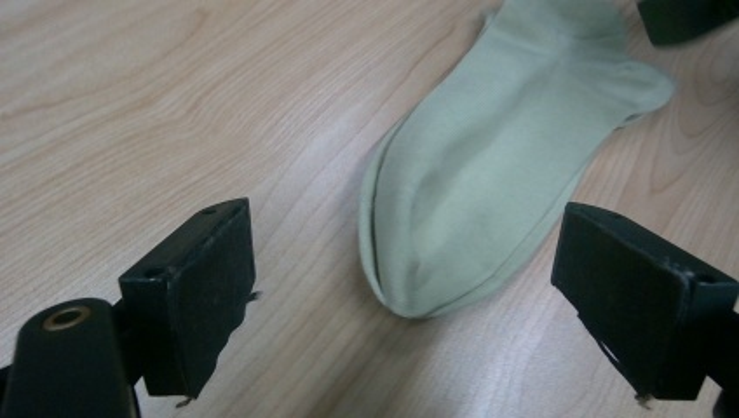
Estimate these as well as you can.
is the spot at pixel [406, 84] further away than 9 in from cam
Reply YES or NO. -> NO.
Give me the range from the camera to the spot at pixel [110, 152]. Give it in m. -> Roughly 0.153 m.
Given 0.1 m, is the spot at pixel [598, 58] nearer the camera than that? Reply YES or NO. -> NO.
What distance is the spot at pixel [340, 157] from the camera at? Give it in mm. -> Roughly 164 mm.
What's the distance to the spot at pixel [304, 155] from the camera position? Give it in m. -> Roughly 0.162 m.
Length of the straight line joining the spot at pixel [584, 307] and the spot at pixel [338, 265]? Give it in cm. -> Roughly 8.3 cm.
